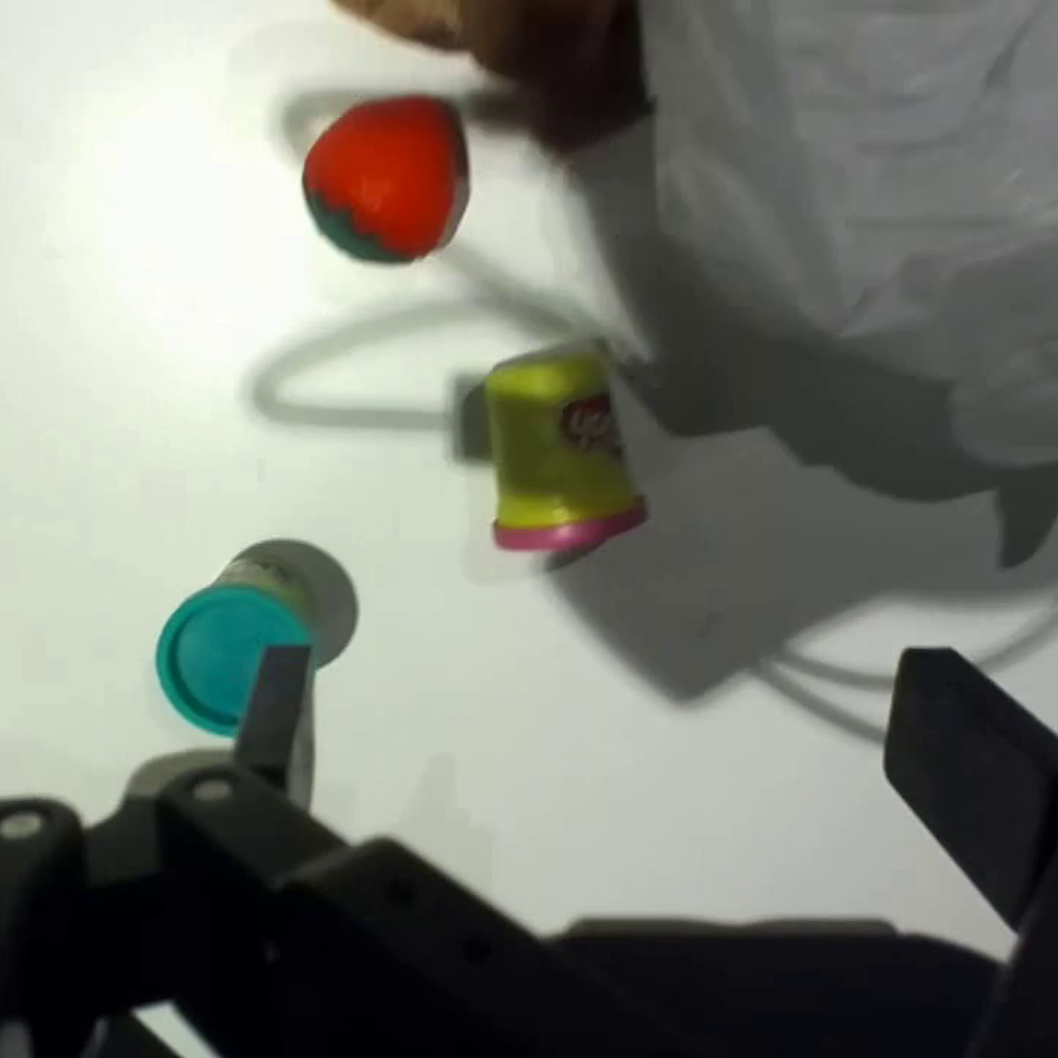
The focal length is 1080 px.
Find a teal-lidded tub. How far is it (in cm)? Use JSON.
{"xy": [222, 653], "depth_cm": 34.1}
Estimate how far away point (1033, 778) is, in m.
0.125
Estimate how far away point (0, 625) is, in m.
0.405
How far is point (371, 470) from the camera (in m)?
0.378
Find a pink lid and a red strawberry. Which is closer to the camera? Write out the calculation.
Pink lid: at (569, 532), depth ~ 33.0 cm
Red strawberry: at (388, 175), depth ~ 29.3 cm
Comparison: 29.3 < 33.0
Closer to the camera: red strawberry
